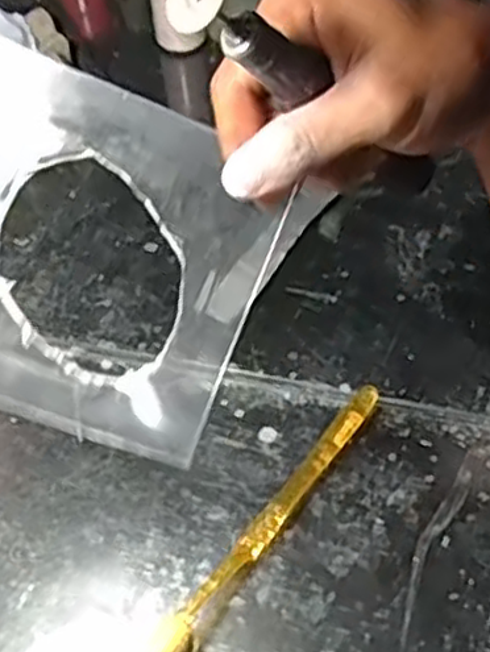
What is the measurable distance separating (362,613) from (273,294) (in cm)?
19.8

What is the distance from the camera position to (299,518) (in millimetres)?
400

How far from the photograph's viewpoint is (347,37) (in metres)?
0.310

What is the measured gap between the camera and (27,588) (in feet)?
1.261

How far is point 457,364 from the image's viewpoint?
1.488 feet

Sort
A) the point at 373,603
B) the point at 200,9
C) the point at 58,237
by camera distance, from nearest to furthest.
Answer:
the point at 200,9
the point at 373,603
the point at 58,237

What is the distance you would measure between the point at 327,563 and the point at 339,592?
1.5 cm

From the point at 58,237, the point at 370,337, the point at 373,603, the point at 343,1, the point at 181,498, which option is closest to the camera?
the point at 343,1

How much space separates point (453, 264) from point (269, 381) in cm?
13.6

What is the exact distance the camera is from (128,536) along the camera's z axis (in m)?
0.397

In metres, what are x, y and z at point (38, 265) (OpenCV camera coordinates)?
(-0.123, -0.035, 0.521)

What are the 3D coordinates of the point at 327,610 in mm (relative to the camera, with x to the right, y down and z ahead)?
(36, 126, 366)

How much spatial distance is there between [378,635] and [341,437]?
0.334 ft

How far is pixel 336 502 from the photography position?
1.322ft

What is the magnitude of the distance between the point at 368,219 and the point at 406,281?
56 millimetres

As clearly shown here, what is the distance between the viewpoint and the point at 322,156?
1.024ft

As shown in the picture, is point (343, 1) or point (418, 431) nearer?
point (343, 1)

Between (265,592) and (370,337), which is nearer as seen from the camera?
(265,592)

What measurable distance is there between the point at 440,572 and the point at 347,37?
23.0cm

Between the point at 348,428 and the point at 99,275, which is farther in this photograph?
the point at 99,275

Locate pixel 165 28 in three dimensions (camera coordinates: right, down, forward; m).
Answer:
(-0.057, -0.215, 0.644)

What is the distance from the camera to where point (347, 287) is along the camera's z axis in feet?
1.623

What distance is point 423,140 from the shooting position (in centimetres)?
31.6
